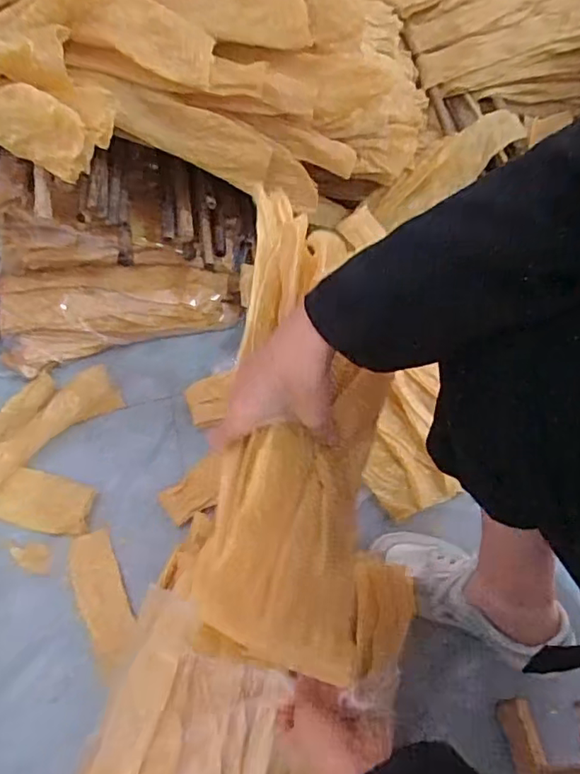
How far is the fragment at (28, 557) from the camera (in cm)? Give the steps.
Edges: (10, 554), (51, 554)
Actual span: about 5.5 cm
Span in the image = 51 - 10 = 41 px
Focal length: about 570 px
Distance = focal length * actual span / span in the image = 570 * 5.5 / 41 = 76.5 cm
